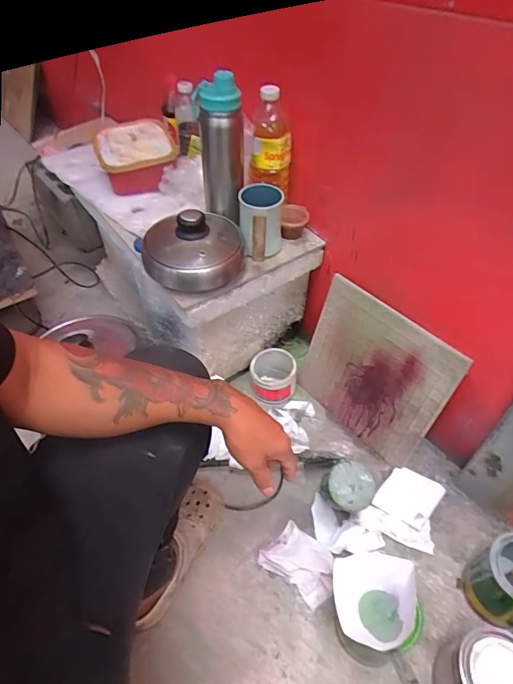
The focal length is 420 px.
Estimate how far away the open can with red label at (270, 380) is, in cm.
98.0
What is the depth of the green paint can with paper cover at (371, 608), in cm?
62.8
